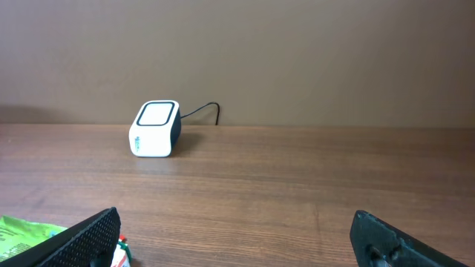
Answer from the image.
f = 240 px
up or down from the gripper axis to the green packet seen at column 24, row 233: down
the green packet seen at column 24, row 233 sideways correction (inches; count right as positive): -10.7
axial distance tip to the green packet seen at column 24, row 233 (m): 0.151
